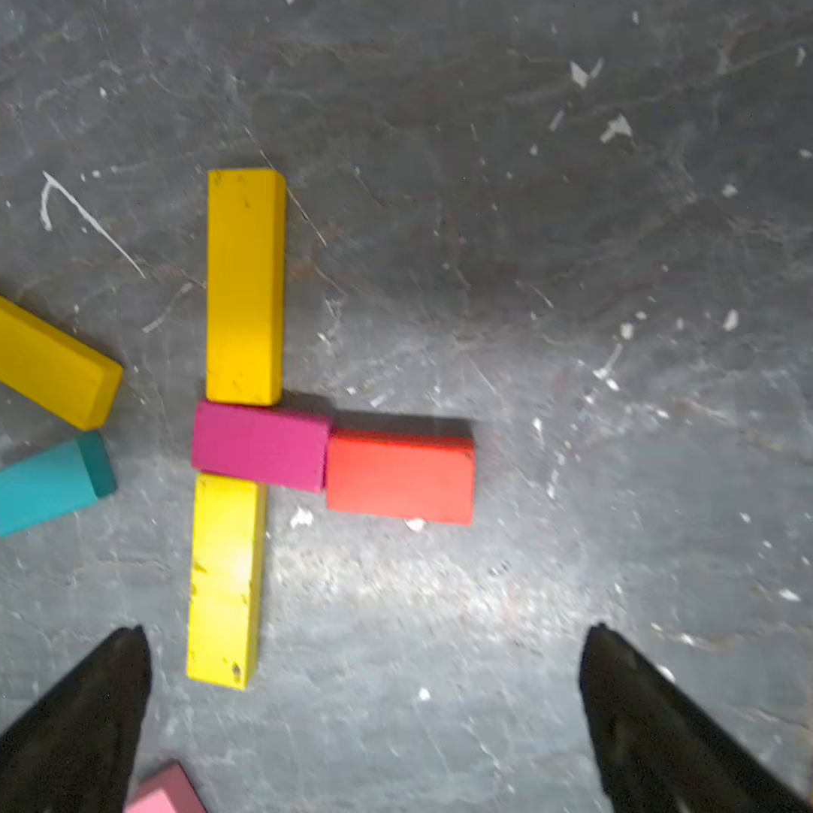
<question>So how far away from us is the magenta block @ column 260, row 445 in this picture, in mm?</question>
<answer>212 millimetres</answer>
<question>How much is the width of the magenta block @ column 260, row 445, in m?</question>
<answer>0.030 metres</answer>
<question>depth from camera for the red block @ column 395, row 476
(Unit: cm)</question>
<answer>20.2 centimetres</answer>
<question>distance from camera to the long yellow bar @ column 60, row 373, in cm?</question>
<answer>23.2 centimetres</answer>
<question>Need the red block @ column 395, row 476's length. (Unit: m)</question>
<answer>0.059 metres</answer>
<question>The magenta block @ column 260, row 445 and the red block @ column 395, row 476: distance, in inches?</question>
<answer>2.3 inches</answer>
